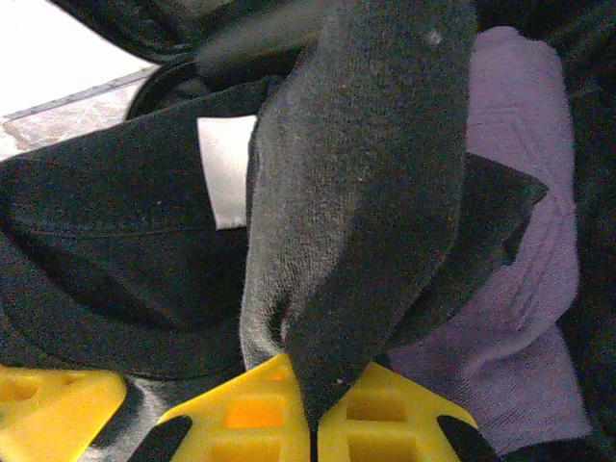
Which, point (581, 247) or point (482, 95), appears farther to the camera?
point (482, 95)

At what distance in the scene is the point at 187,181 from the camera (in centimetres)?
15.0

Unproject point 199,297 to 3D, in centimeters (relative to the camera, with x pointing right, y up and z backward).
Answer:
(-4.4, -2.6, -14.9)

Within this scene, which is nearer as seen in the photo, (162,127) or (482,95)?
(162,127)

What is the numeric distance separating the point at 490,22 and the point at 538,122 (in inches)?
2.73

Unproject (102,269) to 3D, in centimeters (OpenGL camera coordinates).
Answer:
(-7.8, -1.4, -14.1)

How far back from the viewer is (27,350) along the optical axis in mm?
131

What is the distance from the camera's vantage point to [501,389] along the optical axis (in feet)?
0.549

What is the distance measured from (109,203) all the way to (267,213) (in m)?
0.086

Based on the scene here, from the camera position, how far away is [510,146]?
202mm

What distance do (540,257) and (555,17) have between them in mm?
142

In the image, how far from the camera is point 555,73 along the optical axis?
209 mm

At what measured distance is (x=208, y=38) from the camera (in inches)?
11.23

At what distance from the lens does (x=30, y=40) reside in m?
0.489

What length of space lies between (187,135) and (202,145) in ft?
0.035

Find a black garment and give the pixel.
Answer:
[356,192]

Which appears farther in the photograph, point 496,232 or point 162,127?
point 162,127

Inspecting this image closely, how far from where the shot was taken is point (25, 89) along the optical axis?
0.607 metres
